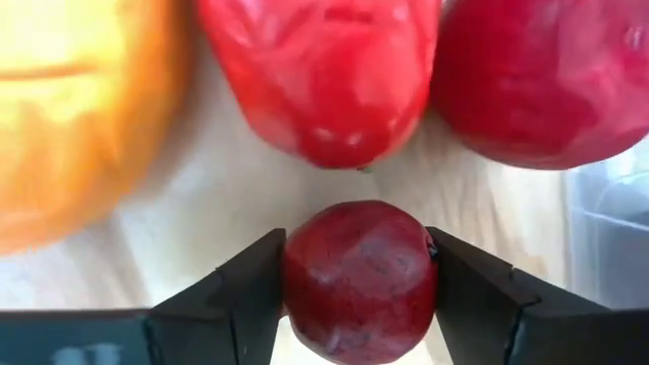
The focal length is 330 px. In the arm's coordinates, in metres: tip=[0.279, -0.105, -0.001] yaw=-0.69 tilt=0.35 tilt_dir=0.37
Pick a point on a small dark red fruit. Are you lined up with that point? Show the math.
Small dark red fruit: pixel (359, 279)
Spot straight below the gripper: (357, 243)
Error right in the image ≈ -0.006 m
Error up in the image ≈ -0.004 m
Image right, in the arm's axes = (cos(yaw), sin(yaw)) = (cos(-0.69), sin(-0.69)) = (0.771, -0.637)
Image up, in the arm's axes = (-sin(yaw), cos(yaw)) = (0.637, 0.771)
Move = error right × image right + error up × image up = -0.006 × (0.771, -0.637) + (-0.004) × (0.637, 0.771) = (-0.007, 0.001) m
Goal = tip + move = (0.279, -0.105) + (-0.007, 0.001) = (0.272, -0.104) m
Length of the move = √((-0.007)² + 0.001²) = 0.007 m
Lined up (within 0.02 m)? 0.007 < 0.02, so yes
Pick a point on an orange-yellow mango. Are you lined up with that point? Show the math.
Orange-yellow mango: pixel (82, 112)
Spot straight below the gripper: (357, 243)
Error right in the image ≈ -0.066 m
Error up in the image ≈ 0.035 m
Image right, in the arm's axes = (cos(yaw), sin(yaw)) = (cos(-0.69), sin(-0.69)) = (0.771, -0.637)
Image up, in the arm's axes = (-sin(yaw), cos(yaw)) = (0.637, 0.771)
Move = error right × image right + error up × image up = -0.066 × (0.771, -0.637) + 0.035 × (0.637, 0.771) = (-0.029, 0.069) m
Goal = tip + move = (0.279, -0.105) + (-0.029, 0.069) = (0.250, -0.036) m
Length of the move = √((-0.029)² + 0.069²) = 0.075 m
Lined up (within 0.02 m)? 0.075 ≥ 0.02, so no
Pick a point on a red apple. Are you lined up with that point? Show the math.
Red apple: pixel (544, 82)
Spot straight below the gripper: (357, 243)
Error right in the image ≈ 0.039 m
Error up in the image ≈ 0.046 m
Image right, in the arm's axes = (cos(yaw), sin(yaw)) = (cos(-0.69), sin(-0.69)) = (0.771, -0.637)
Image up, in the arm's axes = (-sin(yaw), cos(yaw)) = (0.637, 0.771)
Move = error right × image right + error up × image up = 0.039 × (0.771, -0.637) + 0.046 × (0.637, 0.771) = (0.059, 0.011) m
Goal = tip + move = (0.279, -0.105) + (0.059, 0.011) = (0.338, -0.094) m
Length of the move = √(0.059² + 0.011²) = 0.060 m
Lined up (within 0.02 m)? 0.060 ≥ 0.02, so no
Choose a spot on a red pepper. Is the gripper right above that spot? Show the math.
Red pepper: pixel (325, 75)
Spot straight below the gripper: (357, 243)
Error right in the image ≈ -0.016 m
Error up in the image ≈ 0.045 m
Image right, in the arm's axes = (cos(yaw), sin(yaw)) = (cos(-0.69), sin(-0.69)) = (0.771, -0.637)
Image up, in the arm's axes = (-sin(yaw), cos(yaw)) = (0.637, 0.771)
Move = error right × image right + error up × image up = -0.016 × (0.771, -0.637) + 0.045 × (0.637, 0.771) = (0.016, 0.045) m
Goal = tip + move = (0.279, -0.105) + (0.016, 0.045) = (0.295, -0.060) m
Length of the move = √(0.016² + 0.045²) = 0.048 m
Lined up (within 0.02 m)? 0.048 ≥ 0.02, so no
